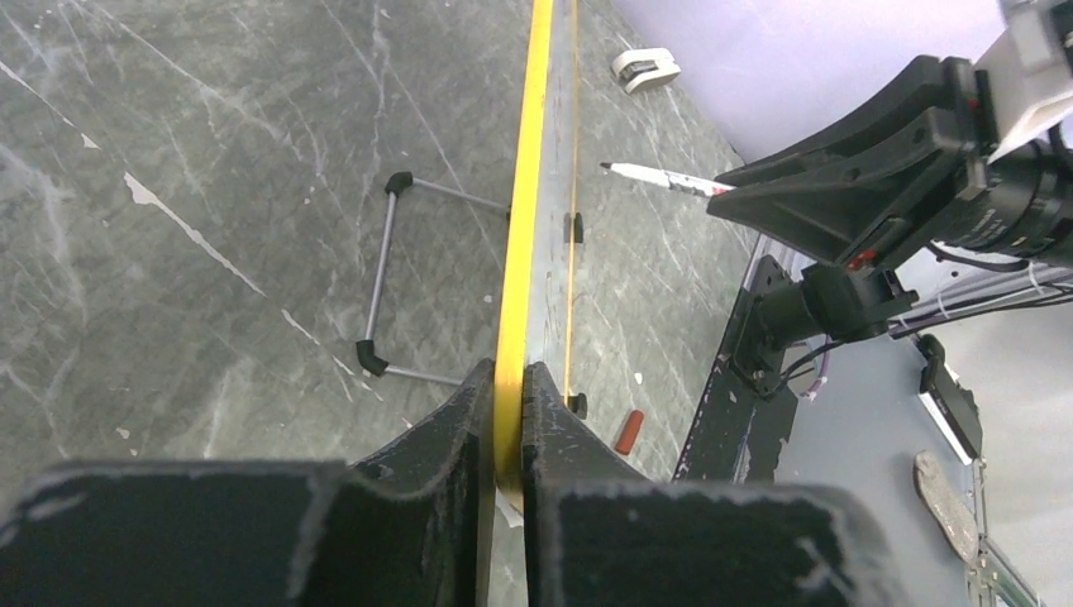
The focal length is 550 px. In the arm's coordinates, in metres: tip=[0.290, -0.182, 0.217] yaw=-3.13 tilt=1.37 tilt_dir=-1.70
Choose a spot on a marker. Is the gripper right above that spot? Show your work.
Marker: at (687, 183)
Spot straight below the gripper: (314, 470)
Error right in the image ~ 0.144 m
Error up in the image ~ 0.156 m
Image right, in the arm's axes = (cos(yaw), sin(yaw)) = (cos(-3.13), sin(-3.13)) = (-1.000, -0.012)
Image up, in the arm's axes = (-sin(yaw), cos(yaw)) = (0.012, -1.000)
Move = error right * image right + error up * image up = 0.144 * (-1.000, -0.012) + 0.156 * (0.012, -1.000) = (-0.142, -0.158) m
Target = tip + move = (0.290, -0.182) + (-0.142, -0.158) = (0.148, -0.340) m
Length of the move = sqrt((-0.142)**2 + (-0.158)**2) = 0.212 m
Lined up (within 0.02 m)? 0.212 >= 0.02, so no
